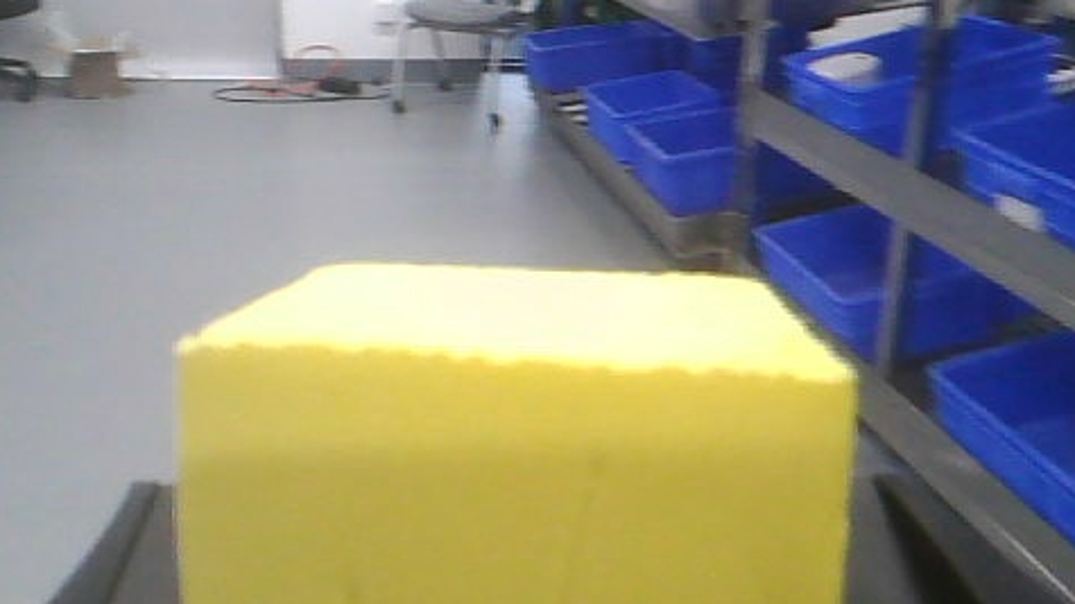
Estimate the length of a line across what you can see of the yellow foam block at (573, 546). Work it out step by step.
True size ≈ 4.6 cm
Opposite edges: (179, 546), (847, 546)
Apparent size = 847 − 179 = 668 px
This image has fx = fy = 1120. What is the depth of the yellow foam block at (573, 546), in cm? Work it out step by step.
Distance from the camera = focal length × true size ÷ apparent size = 1120 × 4.6 ÷ 668 = 7.7 cm
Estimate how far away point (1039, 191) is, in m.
1.566
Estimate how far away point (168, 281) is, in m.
2.737
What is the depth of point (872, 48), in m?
2.243
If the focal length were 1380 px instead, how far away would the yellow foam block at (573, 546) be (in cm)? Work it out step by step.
Distance from the camera = focal length × true size ÷ apparent size = 1380 × 4.6 ÷ 668 = 9.5 cm
